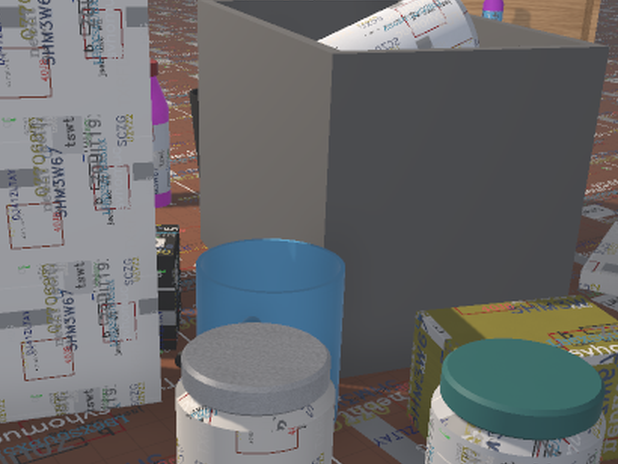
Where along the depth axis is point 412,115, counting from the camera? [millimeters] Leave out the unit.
582
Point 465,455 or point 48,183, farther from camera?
point 48,183
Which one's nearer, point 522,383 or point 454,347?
point 522,383
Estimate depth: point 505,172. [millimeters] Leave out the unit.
623
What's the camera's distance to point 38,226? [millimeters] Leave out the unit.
525
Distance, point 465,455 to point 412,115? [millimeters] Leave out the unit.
254
